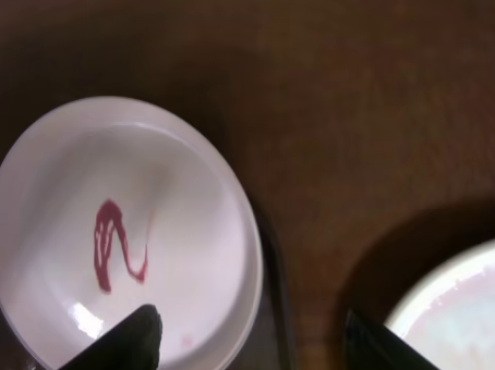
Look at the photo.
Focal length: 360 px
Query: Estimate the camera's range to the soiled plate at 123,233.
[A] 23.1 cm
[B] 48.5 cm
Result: A
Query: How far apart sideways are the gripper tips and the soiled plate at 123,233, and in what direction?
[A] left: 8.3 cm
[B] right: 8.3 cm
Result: A
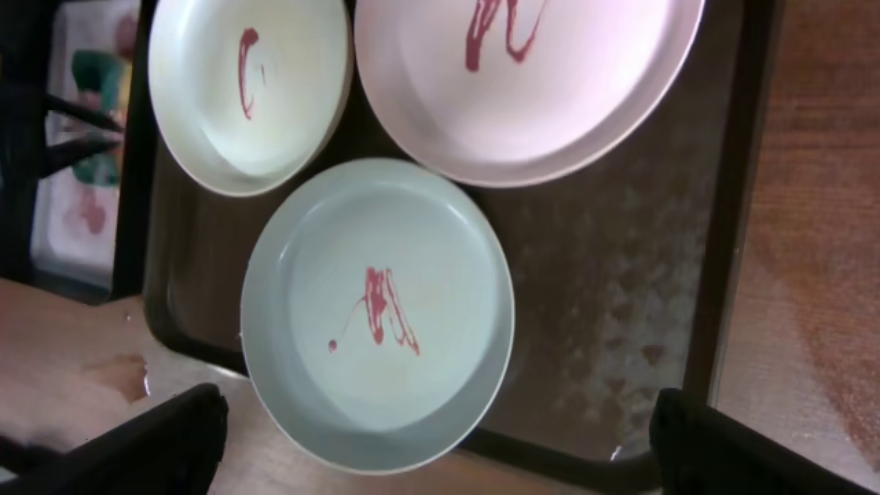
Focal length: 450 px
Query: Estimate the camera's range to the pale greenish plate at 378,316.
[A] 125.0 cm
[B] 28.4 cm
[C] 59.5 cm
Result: B
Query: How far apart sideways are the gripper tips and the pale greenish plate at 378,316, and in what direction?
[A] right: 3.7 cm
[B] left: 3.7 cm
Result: B
